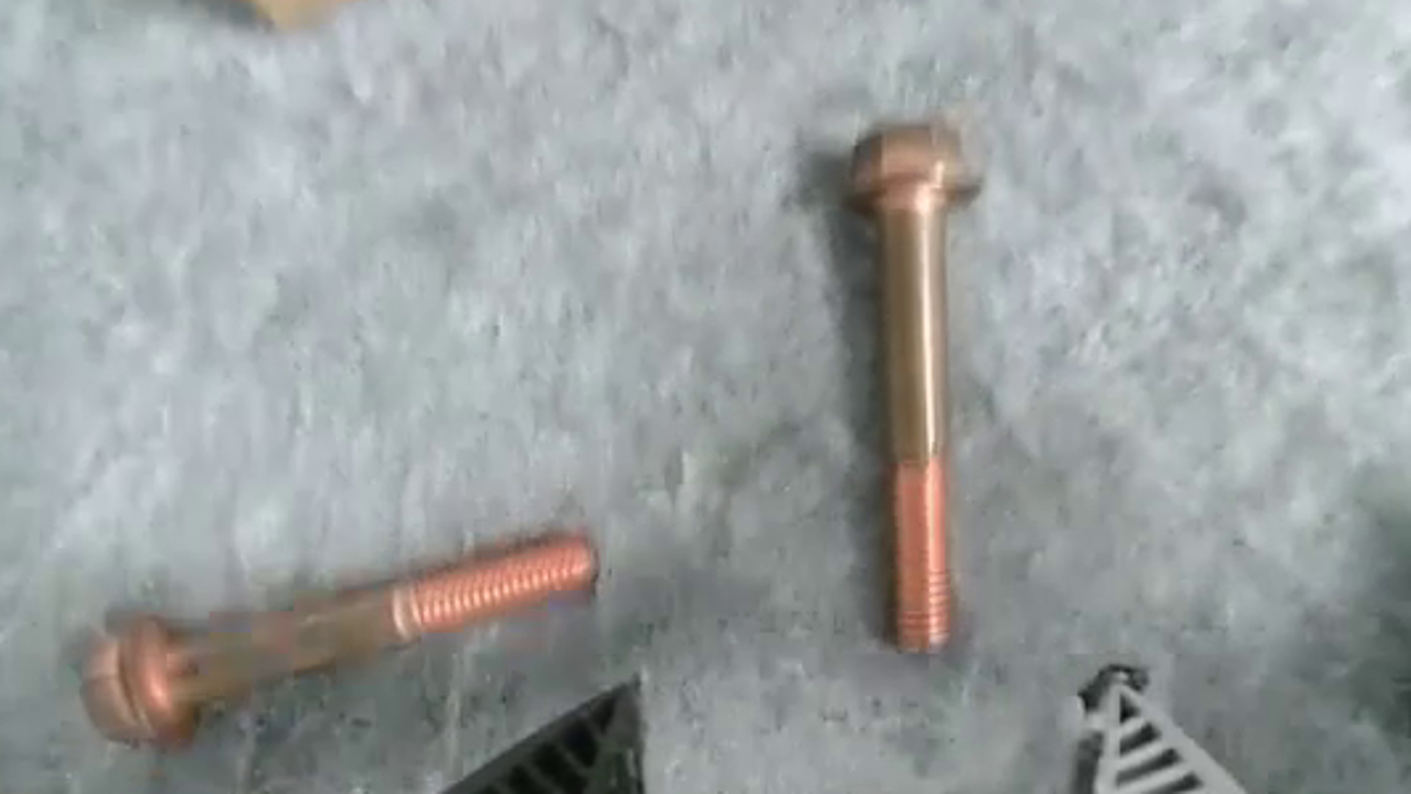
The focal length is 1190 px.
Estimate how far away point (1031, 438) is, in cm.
18.0
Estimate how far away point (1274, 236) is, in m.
0.18
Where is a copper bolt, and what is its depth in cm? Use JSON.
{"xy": [154, 673], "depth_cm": 17.2}
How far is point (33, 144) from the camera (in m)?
0.19
